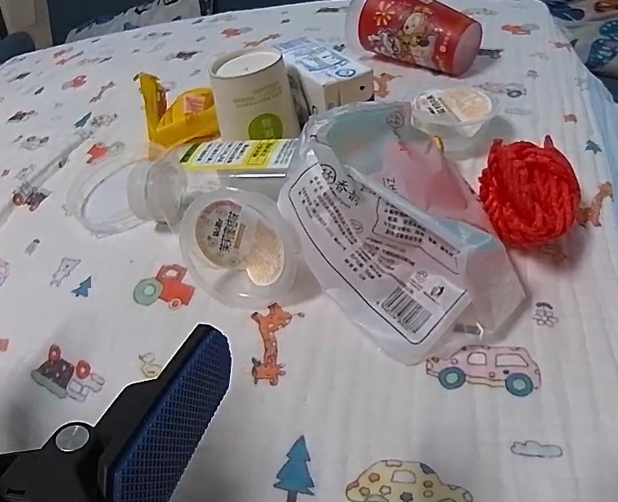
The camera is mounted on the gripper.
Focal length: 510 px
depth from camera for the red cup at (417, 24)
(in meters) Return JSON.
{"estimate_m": 0.419}
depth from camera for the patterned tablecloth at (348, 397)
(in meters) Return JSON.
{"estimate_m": 0.232}
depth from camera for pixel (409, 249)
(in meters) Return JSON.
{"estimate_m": 0.244}
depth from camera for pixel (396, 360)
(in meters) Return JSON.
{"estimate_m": 0.239}
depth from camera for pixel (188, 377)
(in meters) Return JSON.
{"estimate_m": 0.099}
